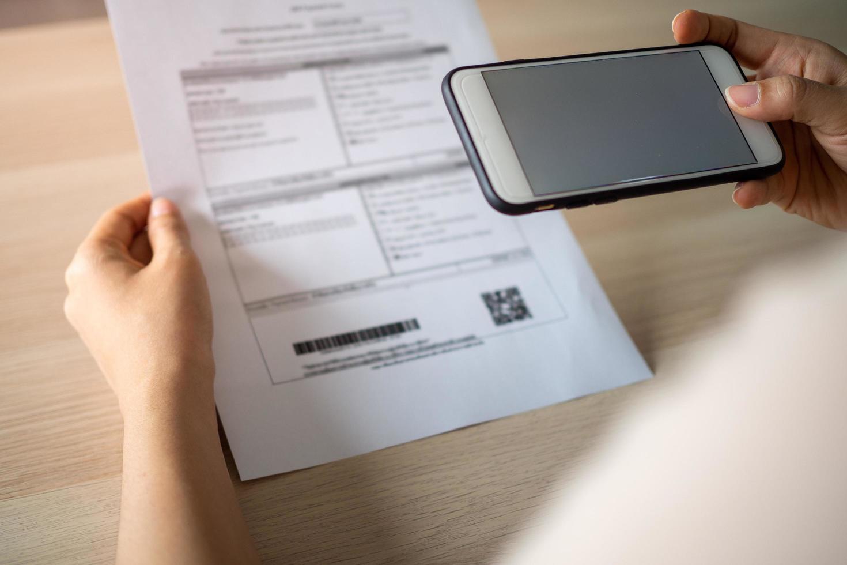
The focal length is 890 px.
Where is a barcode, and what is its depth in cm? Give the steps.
Pixel: (355, 337)
Endpoints: (294, 351), (419, 323)
Size in the image = sqrt((419 - 294)**2 + (351 - 323)**2) = 128 px
Real size ~ 6.6 cm
Depth = focal length * real size / size in the image = 890 * 6.6 / 128 = 45.9 cm
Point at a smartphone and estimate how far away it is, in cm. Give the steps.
Pixel: (605, 125)
Endpoints: (457, 128), (770, 125)
Size in the image = sqrt((770 - 457)**2 + (128 - 125)**2) = 313 px
Real size ~ 14.4 cm
Depth = focal length * real size / size in the image = 890 * 14.4 / 313 = 40.9 cm
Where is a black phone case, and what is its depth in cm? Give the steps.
Pixel: (604, 193)
Endpoints: (461, 142), (774, 173)
Size in the image = sqrt((774 - 461)**2 + (173 - 142)**2) = 315 px
Real size ~ 14.0 cm
Depth = focal length * real size / size in the image = 890 * 14.0 / 315 = 39.6 cm
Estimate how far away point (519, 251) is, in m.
0.50
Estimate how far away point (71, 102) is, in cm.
53.3
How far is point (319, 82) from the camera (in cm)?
52.7
